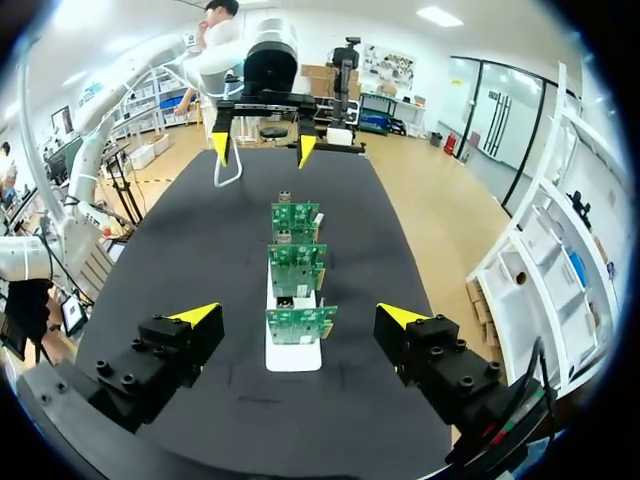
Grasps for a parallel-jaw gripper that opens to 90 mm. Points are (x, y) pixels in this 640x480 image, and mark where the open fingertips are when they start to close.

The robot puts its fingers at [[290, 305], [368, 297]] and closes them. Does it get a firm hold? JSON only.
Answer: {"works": false, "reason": "finger_hits_object"}

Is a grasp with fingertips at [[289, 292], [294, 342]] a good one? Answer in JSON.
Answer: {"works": true}

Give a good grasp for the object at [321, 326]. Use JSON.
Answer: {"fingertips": [[256, 323], [341, 311]]}

